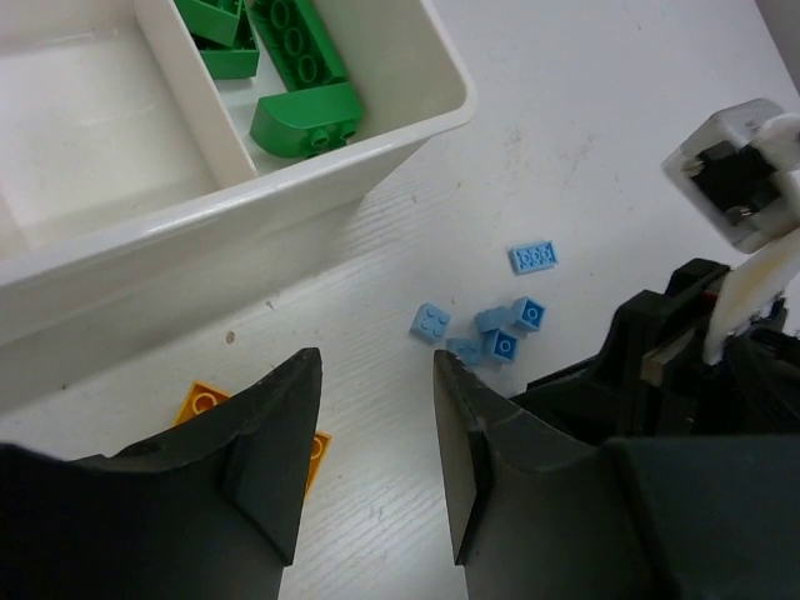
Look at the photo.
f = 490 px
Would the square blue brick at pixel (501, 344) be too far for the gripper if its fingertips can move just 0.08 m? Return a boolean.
true
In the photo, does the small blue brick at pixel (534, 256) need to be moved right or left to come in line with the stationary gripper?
left
